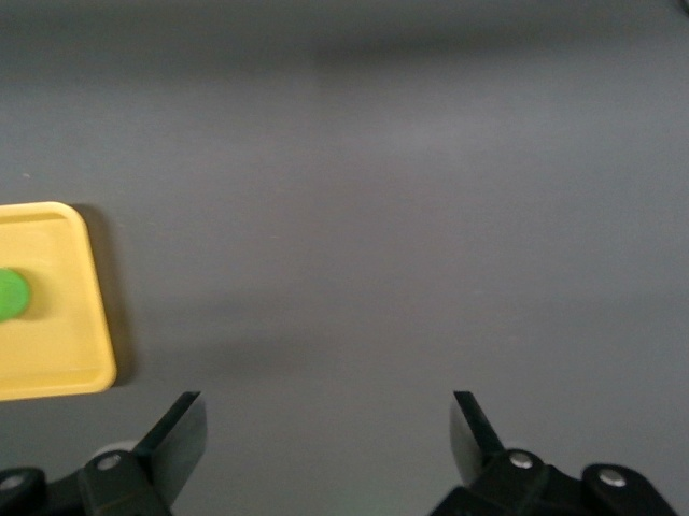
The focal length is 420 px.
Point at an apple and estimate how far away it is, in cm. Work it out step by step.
Location: (11, 294)
Opposite edges: (15, 272), (15, 317)
Apparent size = 317 − 272 = 45 px
True size ≈ 6.0 cm
Distance from the camera = focal length × true size / apparent size = 420 × 6.0 / 45 = 56.0 cm
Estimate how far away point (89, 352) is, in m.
0.585
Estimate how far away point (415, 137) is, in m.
0.537
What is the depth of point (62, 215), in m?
0.534
